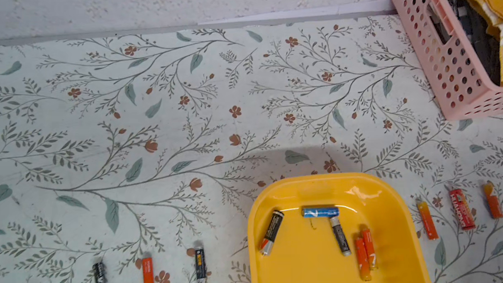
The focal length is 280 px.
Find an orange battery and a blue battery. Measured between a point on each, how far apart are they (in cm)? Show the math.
Orange battery: pixel (359, 241), depth ≈ 31.6 cm
Blue battery: pixel (328, 211), depth ≈ 32.4 cm
Offset in the image plane ≈ 4.4 cm
Depth offset = 32.4 - 31.6 = 0.8 cm
Total distance = √(offset in the image plane² + depth offset²) = √(4.4² + 0.8²) = 4.5 cm
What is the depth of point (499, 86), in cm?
34.8
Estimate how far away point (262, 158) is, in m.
0.35
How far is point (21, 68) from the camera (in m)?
0.37
